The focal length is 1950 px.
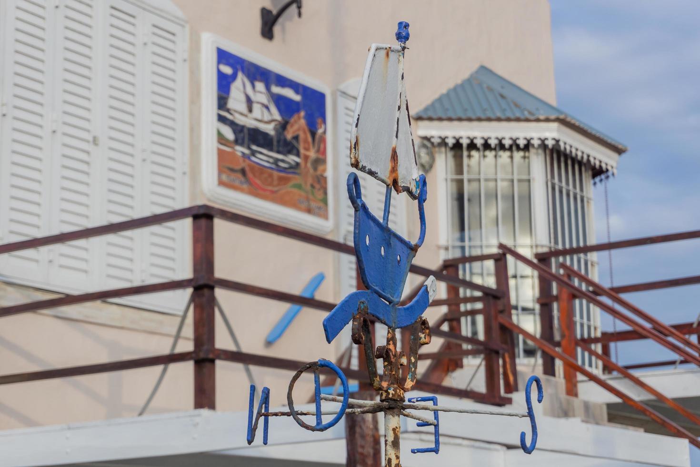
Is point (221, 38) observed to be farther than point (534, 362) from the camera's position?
No

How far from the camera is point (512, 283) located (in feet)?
61.2

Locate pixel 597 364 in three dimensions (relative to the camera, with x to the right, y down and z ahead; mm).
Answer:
(2410, 1278, 19025)

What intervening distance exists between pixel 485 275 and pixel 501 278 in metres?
4.99

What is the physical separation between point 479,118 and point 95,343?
6769mm

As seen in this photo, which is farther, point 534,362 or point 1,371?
point 534,362

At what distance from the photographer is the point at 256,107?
50.5ft

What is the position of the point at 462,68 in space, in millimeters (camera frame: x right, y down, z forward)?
(1166, -1703, 20222)

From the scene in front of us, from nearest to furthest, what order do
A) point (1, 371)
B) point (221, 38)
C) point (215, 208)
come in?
point (215, 208)
point (1, 371)
point (221, 38)

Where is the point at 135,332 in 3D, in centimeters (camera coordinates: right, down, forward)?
(-145, 67, 1320)

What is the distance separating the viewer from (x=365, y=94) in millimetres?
5107

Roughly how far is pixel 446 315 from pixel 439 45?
17.4 feet

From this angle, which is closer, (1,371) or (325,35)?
(1,371)

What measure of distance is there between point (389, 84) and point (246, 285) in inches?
162

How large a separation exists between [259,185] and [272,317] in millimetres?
1049

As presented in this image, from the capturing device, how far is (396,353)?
17.0ft

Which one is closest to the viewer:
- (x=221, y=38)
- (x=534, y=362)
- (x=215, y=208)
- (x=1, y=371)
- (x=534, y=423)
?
(x=534, y=423)

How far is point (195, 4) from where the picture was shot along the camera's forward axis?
15.0 m

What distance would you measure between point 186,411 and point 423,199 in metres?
3.63

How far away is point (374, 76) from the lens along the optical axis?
5252mm

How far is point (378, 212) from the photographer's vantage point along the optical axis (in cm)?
1753

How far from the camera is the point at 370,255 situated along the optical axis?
495 cm

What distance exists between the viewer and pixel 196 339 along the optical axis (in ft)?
29.9
